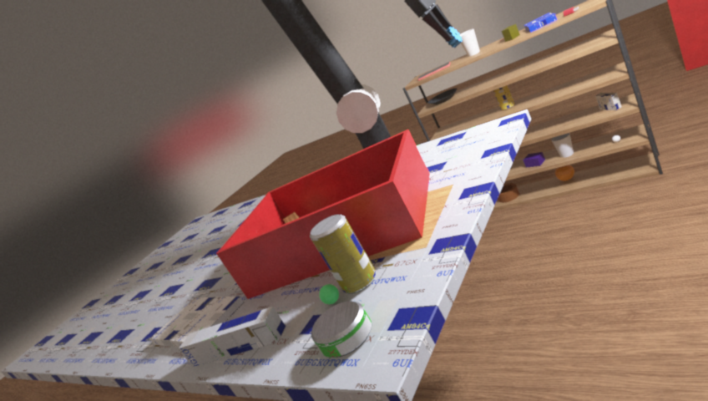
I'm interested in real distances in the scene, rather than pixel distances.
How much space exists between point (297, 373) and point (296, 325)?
129 millimetres

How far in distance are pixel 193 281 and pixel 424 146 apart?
740 millimetres

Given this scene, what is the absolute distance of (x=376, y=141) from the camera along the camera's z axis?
123.8 cm

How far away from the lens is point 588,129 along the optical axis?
2.653 meters

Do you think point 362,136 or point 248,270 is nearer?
point 248,270

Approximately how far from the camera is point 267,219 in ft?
3.753

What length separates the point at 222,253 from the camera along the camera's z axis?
942mm

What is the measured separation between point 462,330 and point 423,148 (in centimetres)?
75.2

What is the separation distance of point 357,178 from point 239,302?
0.398 m

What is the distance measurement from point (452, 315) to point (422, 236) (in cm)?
105.9

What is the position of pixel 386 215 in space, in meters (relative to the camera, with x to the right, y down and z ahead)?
(0.057, 0.026, 0.834)

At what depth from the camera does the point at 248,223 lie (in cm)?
106.6

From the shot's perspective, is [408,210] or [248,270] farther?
[248,270]

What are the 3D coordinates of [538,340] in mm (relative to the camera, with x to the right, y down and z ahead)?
(583, 443, 1479)

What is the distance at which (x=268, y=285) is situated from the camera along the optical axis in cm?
95.5

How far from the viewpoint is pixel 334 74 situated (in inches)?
46.48

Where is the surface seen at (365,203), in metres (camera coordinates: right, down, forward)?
(0.020, 0.005, 0.831)

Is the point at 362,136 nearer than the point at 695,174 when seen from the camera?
Yes

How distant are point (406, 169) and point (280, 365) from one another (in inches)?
16.97

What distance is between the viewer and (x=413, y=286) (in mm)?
712

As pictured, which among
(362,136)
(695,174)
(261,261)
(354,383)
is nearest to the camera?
(354,383)

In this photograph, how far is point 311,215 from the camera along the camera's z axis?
0.864 m

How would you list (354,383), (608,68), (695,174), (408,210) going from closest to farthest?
(354,383), (408,210), (695,174), (608,68)
